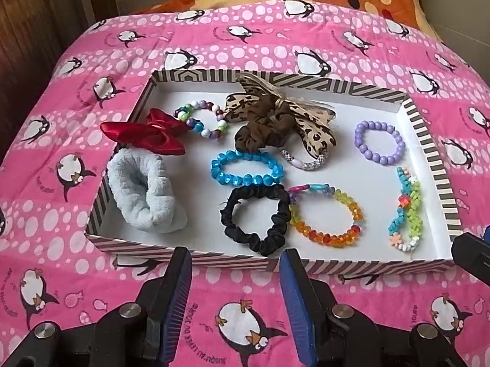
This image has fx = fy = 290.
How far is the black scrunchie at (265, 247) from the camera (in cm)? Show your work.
True span: about 5.9 cm
Opposite edges: (222, 222), (290, 219)
Apparent span = sqrt((290 - 222)^2 + (222 - 219)^2) = 68 px
Distance = focal length * true span / apparent span = 290 * 5.9 / 68 = 25.2 cm
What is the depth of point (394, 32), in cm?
41.9
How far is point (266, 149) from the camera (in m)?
0.303
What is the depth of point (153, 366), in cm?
6.5
